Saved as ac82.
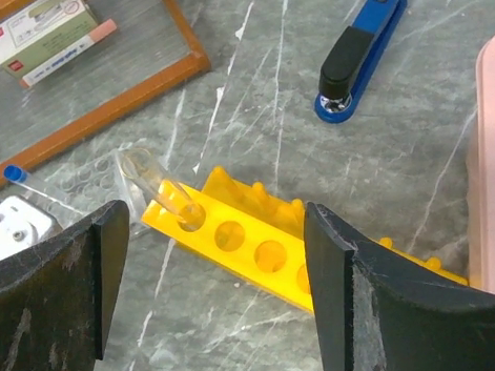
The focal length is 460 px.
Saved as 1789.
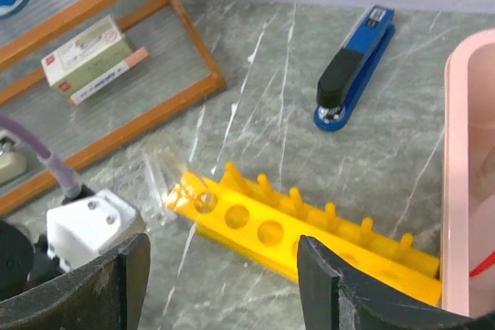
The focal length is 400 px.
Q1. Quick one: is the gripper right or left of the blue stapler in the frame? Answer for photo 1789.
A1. Left.

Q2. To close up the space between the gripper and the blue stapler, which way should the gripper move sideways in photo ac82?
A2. Right.

